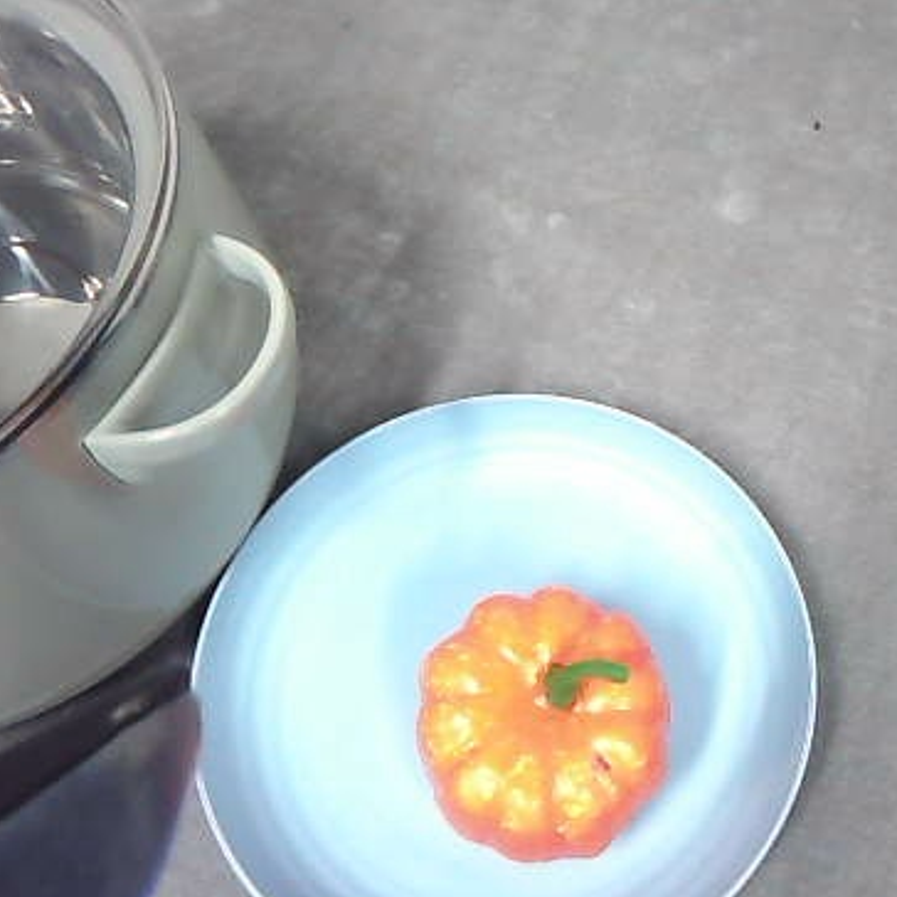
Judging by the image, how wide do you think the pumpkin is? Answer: 0.072m
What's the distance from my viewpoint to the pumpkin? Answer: 0.315m
